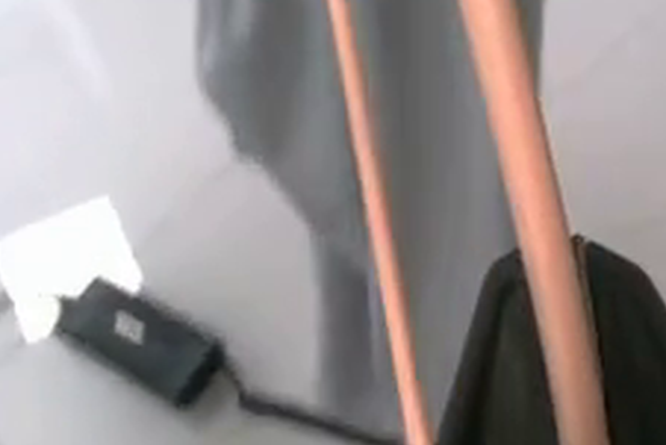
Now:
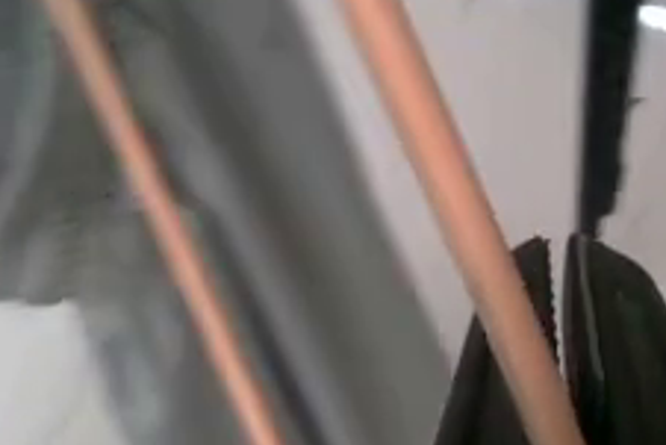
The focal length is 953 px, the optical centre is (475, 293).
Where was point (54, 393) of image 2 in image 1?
[227, 144]
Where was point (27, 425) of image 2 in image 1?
[197, 165]
